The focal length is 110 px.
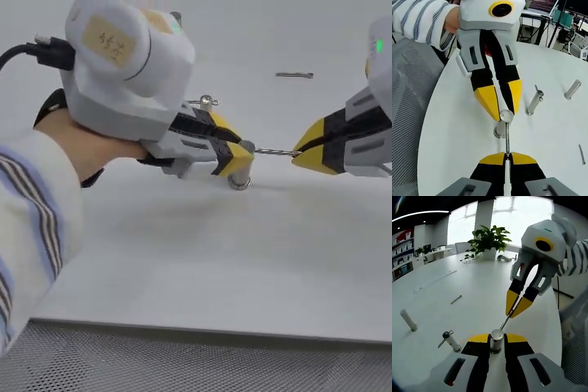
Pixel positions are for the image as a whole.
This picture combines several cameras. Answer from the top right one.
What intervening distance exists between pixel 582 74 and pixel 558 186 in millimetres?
551

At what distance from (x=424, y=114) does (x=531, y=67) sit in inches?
13.94

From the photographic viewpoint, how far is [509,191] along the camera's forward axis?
0.120 m

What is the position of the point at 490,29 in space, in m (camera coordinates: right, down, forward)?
(-0.002, -0.098, 0.129)

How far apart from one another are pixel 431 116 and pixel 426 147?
0.223ft

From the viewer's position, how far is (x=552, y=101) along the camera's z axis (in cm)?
24.1

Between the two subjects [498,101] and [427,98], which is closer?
[498,101]

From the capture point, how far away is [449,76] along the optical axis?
28.7cm

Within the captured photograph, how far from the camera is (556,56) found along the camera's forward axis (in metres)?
0.428

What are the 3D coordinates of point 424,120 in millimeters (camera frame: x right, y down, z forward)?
(-146, 45, 199)

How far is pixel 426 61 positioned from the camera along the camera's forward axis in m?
0.258

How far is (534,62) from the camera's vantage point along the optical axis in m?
0.357

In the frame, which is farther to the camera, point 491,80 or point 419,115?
point 419,115

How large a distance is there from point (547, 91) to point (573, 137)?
5.61 inches

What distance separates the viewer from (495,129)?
19.3cm

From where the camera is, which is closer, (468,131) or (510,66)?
(510,66)

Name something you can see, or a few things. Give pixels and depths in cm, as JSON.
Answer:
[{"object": "spare cotter", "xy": [582, 154], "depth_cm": 14.6}]

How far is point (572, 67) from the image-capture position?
1.256ft
